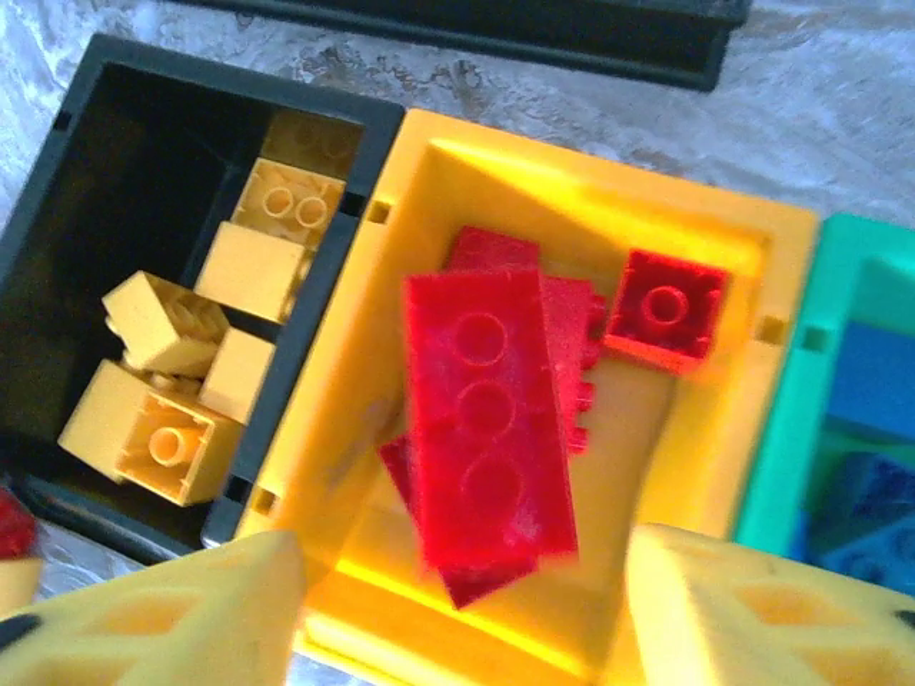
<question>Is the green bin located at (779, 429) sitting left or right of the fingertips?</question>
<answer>Confirmed: right.</answer>
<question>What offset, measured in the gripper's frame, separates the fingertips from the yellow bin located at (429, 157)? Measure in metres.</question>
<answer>Roughly 0.010 m left, 0.051 m up and 0.107 m forward.</answer>
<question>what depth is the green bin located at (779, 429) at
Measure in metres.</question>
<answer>The camera is 0.138 m from the green bin located at (779, 429).</answer>
